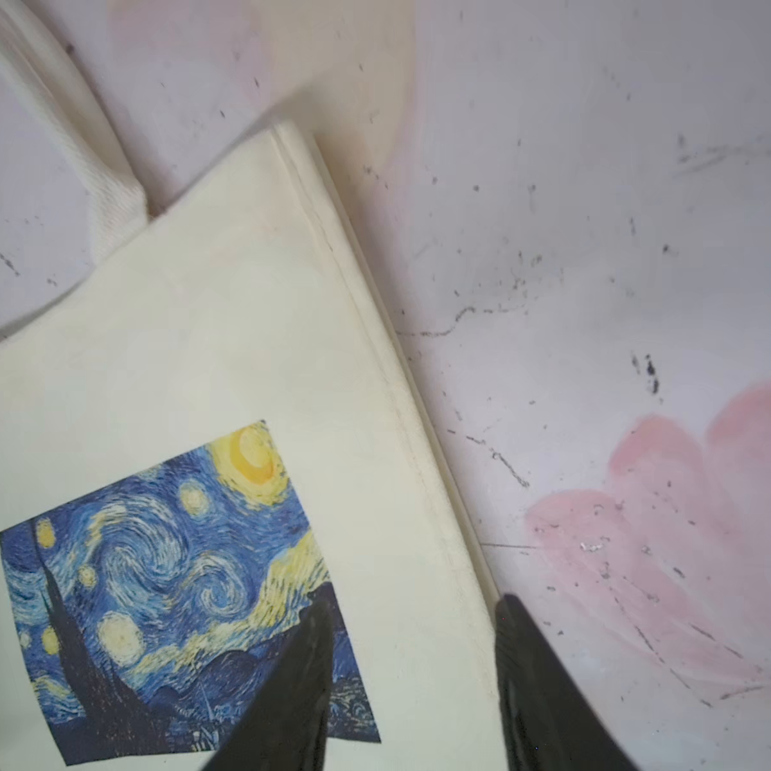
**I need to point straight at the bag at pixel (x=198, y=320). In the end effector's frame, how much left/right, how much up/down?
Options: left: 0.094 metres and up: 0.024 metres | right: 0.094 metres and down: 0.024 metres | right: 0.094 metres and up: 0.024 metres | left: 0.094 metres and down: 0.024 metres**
left: 0.094 metres and up: 0.024 metres

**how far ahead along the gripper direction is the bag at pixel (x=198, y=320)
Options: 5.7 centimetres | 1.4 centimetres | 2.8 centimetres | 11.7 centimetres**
11.7 centimetres

